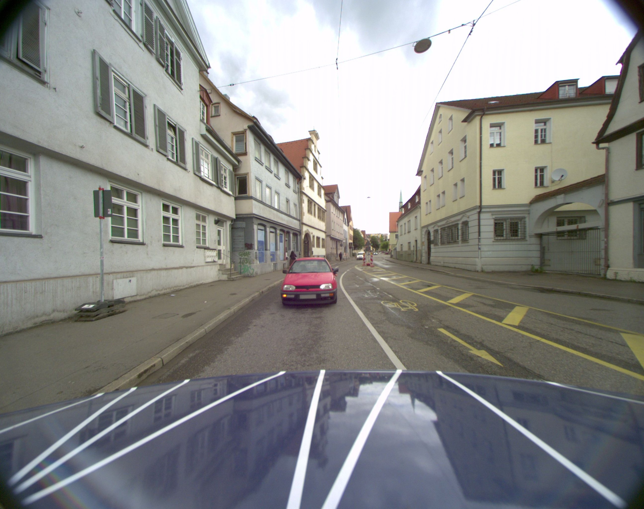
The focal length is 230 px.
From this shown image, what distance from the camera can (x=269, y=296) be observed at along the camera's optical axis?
9103 mm

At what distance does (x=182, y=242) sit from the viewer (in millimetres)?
9241

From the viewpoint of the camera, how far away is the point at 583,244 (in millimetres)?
14714

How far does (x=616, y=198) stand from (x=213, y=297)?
58.6 ft

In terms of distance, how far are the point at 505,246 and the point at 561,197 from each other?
3.84 meters

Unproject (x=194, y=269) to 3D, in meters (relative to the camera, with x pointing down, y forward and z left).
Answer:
(0.55, 9.93, 5.64)

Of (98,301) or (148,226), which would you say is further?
(148,226)

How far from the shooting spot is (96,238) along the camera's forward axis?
5203mm

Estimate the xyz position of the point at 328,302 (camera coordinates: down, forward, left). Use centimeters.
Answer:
(133, 662, -14)

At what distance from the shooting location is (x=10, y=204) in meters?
4.30

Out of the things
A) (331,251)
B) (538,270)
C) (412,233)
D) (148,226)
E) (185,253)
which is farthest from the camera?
(331,251)

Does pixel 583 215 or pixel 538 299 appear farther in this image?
pixel 583 215

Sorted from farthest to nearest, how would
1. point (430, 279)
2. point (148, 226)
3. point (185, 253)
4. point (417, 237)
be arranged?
1. point (417, 237)
2. point (430, 279)
3. point (185, 253)
4. point (148, 226)

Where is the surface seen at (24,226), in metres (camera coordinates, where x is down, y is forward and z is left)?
(-0.60, 4.50, 5.94)

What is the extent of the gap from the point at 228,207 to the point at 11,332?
9.69 metres

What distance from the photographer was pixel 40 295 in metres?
4.53

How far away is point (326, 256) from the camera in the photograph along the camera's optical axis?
37671 mm

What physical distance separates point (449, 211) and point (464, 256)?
181 inches

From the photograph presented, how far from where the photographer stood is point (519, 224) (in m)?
15.5

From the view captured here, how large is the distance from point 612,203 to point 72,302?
20.0 m

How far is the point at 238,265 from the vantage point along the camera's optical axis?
14.4m

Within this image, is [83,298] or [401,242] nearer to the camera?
[83,298]

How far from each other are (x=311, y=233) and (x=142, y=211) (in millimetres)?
20622
